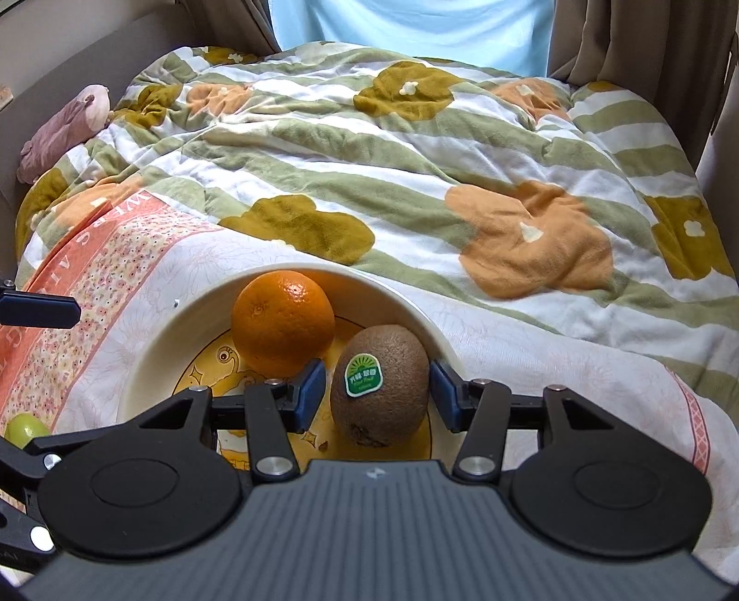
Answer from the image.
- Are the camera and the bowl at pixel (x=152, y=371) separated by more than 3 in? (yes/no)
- Yes.
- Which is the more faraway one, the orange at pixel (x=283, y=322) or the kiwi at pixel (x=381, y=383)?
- The orange.
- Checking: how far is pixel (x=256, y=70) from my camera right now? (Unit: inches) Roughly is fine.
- 40 in.
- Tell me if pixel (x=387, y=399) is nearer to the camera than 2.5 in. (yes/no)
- No.
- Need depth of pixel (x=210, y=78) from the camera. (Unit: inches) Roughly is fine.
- 36 in.
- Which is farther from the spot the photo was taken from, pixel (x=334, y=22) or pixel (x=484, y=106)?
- Pixel (x=334, y=22).
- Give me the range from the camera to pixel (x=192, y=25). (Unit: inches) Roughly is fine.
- 42 in.
